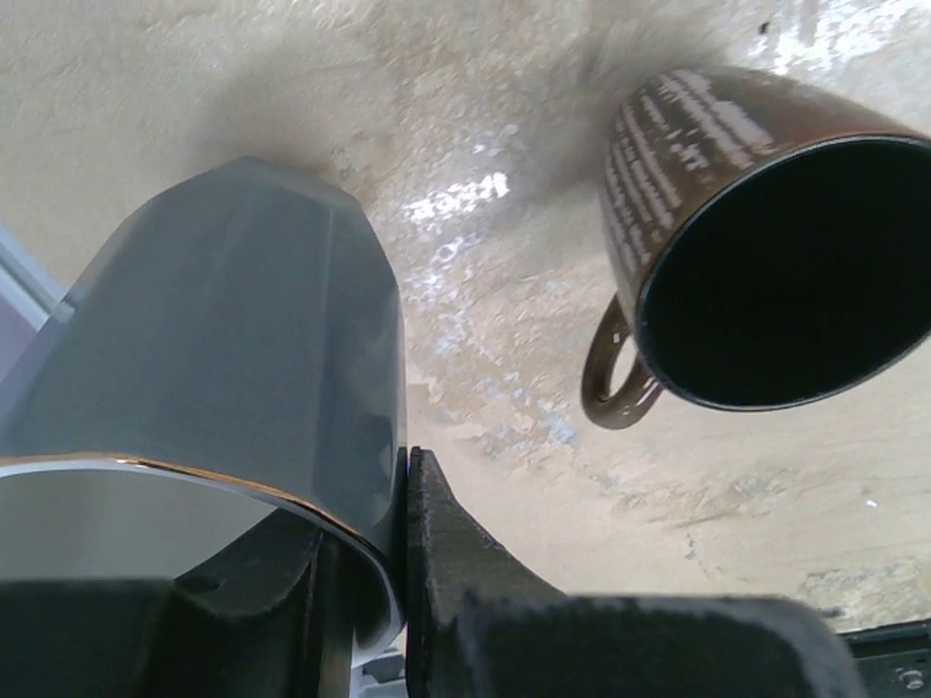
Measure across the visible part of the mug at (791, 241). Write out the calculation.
Physical size ~ 7.1 cm
Edge pixels: (774, 408), (808, 86)
Size in the image = sqrt((808 - 774)**2 + (408 - 86)**2) = 324 px
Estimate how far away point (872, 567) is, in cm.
34.9
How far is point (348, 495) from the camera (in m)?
0.09
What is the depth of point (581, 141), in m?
0.19
